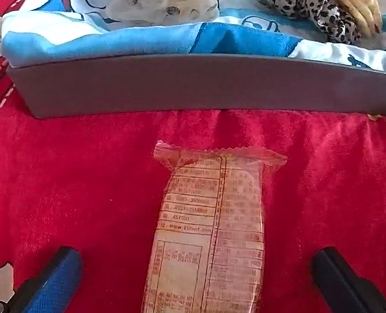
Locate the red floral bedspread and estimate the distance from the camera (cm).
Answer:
(340,184), 12.5 cm

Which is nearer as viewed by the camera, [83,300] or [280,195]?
[83,300]

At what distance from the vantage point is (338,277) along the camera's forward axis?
0.08 m

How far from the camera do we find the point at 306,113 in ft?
0.49

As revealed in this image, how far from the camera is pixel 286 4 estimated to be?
0.605ft

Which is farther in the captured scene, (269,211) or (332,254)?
(269,211)

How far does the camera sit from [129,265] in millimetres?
104

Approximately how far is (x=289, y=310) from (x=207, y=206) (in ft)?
0.18

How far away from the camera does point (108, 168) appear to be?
12.9cm

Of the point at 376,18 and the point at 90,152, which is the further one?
the point at 376,18

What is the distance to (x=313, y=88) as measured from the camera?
0.14m

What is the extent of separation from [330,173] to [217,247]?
0.07m

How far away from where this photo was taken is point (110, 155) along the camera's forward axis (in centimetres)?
13.3

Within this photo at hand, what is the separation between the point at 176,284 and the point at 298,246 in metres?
0.06

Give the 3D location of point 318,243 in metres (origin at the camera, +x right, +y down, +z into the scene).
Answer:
(0.054, 0.037, 0.108)

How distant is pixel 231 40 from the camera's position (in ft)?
0.39

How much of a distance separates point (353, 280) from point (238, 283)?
0.04m

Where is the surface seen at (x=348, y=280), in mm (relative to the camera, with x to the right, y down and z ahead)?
(53, 42, 77)
